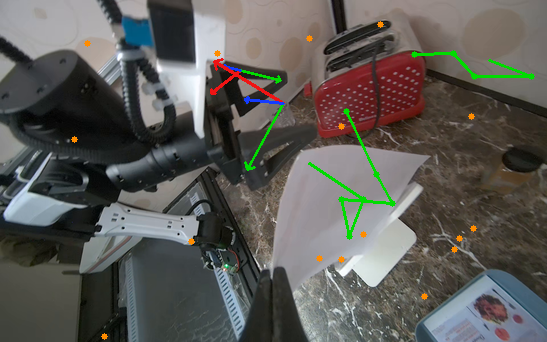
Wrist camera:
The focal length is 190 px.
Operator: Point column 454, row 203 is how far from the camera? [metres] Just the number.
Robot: 0.407
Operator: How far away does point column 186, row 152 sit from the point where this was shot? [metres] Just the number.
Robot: 0.186
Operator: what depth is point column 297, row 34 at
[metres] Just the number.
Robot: 0.677
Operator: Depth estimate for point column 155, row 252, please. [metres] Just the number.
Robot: 0.731
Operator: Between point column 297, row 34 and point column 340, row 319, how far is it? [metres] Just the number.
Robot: 0.796
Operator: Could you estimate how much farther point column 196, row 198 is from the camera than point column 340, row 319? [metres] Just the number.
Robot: 0.340
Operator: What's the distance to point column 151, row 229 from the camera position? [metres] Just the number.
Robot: 0.431
